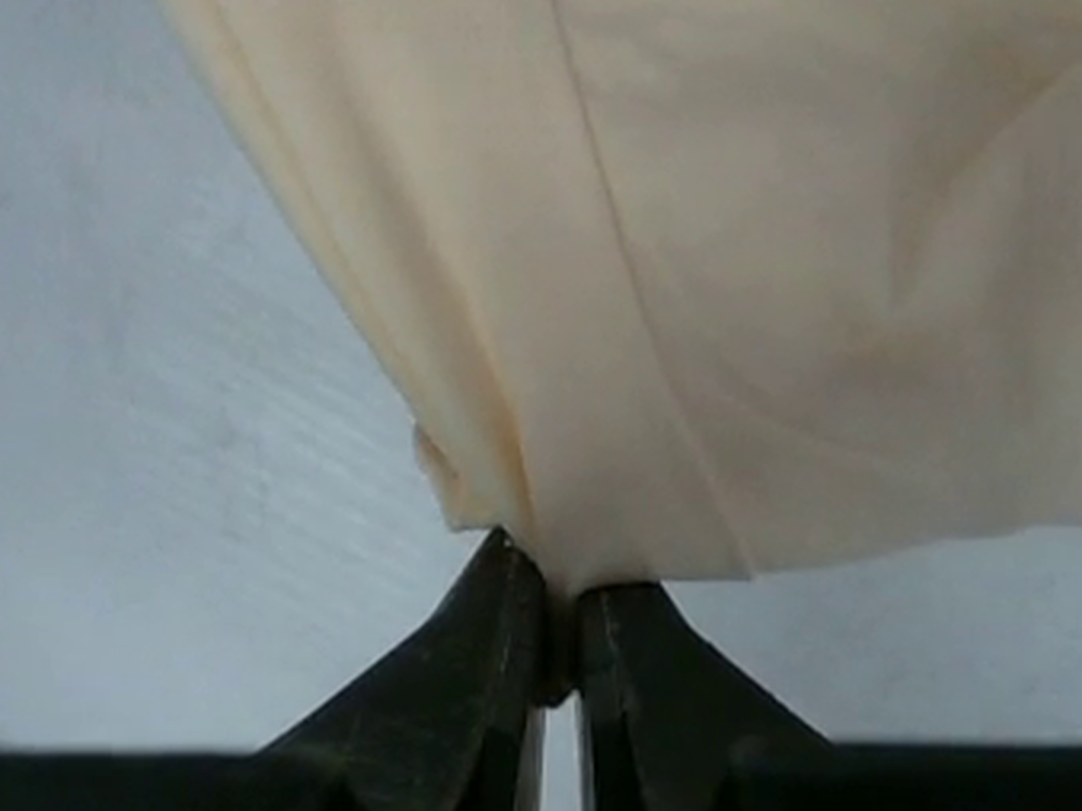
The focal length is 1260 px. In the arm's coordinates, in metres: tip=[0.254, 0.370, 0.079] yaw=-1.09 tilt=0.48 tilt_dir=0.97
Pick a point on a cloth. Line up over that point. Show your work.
Cloth: at (866, 78)
Going straight down, the gripper lands at: (633, 322)
Gap right in the image ≈ 0.032 m
Gap up in the image ≈ 0.038 m
Image right, in the arm's axes = (cos(yaw), sin(yaw)) = (cos(-1.09), sin(-1.09)) = (0.462, -0.887)
Image up, in the arm's axes = (-sin(yaw), cos(yaw)) = (0.887, 0.462)
Move = gap right × image right + gap up × image up = 0.032 × (0.462, -0.887) + 0.038 × (0.887, 0.462) = (0.048, -0.011) m
Target = tip + move = (0.254, 0.370) + (0.048, -0.011) = (0.302, 0.359) m
Length of the move = √(0.048² + (-0.011)²) = 0.049 m
Lined up before moving (within 0.02 m)? 0.049 ≥ 0.02, so no
